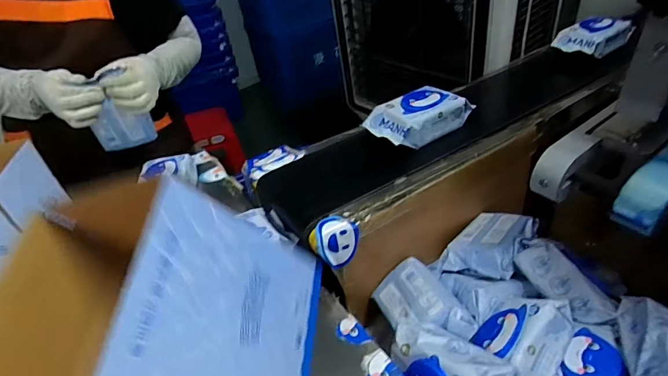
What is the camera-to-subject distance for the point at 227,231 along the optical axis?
0.314m

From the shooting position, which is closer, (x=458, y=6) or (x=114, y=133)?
(x=114, y=133)

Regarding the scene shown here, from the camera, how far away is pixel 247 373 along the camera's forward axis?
31.1 centimetres

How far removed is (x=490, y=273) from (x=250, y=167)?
20.65 inches

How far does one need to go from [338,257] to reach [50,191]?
0.621 metres

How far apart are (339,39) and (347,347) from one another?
1570 millimetres

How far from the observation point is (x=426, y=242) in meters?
1.127

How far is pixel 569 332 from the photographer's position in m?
0.619

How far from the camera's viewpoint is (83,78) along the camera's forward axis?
0.787 meters

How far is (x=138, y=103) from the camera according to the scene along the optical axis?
32.86 inches

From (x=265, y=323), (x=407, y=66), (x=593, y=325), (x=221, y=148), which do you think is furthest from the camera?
(x=221, y=148)

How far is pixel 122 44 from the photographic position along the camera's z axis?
3.028 feet

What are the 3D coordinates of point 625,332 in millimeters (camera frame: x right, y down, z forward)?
(441, 219, 604)

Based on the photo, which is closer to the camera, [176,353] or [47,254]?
[176,353]

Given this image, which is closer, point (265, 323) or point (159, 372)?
point (159, 372)

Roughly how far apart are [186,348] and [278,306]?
0.100 meters

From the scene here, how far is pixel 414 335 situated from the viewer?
596 mm

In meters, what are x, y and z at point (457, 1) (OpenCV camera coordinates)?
(0.439, -0.666, 1.423)

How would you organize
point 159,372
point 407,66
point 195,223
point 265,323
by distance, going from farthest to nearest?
point 407,66 → point 265,323 → point 195,223 → point 159,372

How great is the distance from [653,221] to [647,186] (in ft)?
0.164

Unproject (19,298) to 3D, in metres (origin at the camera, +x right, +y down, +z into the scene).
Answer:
(-0.266, 0.093, 0.338)

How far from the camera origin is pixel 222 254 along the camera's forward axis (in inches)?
11.98

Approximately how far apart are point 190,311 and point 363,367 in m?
0.374
